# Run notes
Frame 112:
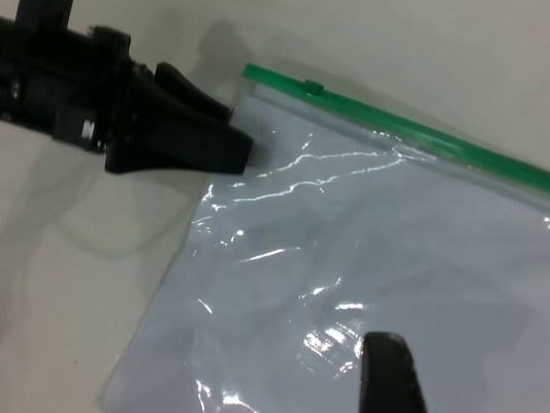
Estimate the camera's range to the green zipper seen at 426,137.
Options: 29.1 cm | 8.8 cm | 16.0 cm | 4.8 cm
29.1 cm

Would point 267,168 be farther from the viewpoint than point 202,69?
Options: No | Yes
No

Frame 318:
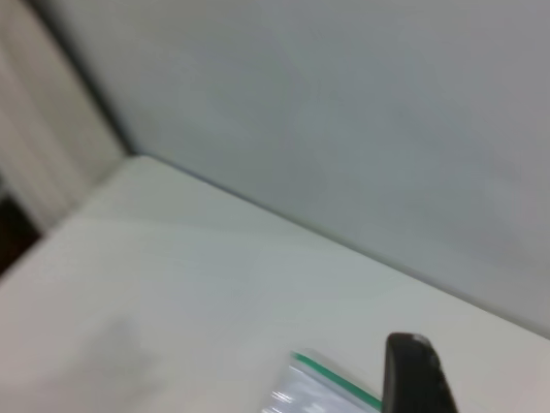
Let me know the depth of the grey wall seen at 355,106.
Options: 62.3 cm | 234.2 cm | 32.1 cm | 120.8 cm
62.3 cm

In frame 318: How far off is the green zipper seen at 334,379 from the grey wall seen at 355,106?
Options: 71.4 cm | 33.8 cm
33.8 cm

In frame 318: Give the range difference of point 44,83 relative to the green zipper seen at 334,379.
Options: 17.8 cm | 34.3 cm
17.8 cm

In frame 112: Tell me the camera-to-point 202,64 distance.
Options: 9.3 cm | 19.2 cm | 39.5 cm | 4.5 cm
39.5 cm

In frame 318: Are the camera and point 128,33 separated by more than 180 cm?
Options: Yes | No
No

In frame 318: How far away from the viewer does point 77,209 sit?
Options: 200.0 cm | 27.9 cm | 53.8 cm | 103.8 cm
103.8 cm

